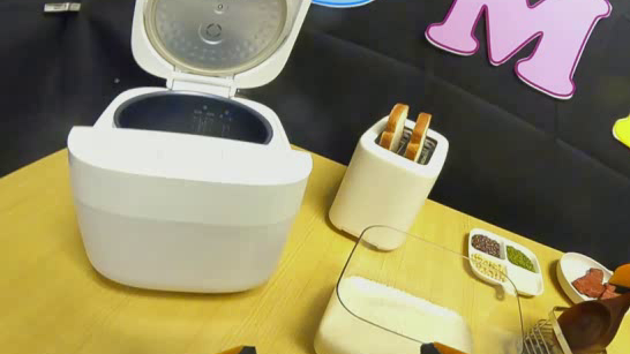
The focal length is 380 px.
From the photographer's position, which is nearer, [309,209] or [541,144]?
[309,209]

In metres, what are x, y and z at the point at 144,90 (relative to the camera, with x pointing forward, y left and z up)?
(0.478, 0.245, 0.141)

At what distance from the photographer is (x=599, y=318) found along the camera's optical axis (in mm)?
304

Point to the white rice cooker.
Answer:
[188, 205]

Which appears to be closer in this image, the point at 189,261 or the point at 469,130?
the point at 189,261

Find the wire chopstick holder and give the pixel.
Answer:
(552,351)

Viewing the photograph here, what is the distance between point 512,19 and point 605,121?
0.326 metres

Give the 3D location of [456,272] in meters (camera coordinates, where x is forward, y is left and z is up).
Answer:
(0.540, -0.225, -0.174)

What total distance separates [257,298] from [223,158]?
0.207 metres

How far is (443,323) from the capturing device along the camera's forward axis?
402 millimetres

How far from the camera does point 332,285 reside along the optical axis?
45.9 centimetres

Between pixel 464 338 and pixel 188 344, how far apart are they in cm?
32.5

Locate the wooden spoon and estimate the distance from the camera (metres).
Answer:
(590, 324), 0.310 metres

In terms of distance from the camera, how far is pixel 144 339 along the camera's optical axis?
30.9cm

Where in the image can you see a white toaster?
(390, 179)

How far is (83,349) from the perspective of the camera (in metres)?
0.269

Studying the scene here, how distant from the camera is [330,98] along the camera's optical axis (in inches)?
30.36

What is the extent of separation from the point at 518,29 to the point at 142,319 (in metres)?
0.836

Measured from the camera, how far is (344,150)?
813mm

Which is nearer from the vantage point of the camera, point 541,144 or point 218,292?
point 218,292

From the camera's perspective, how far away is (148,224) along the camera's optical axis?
0.952ft
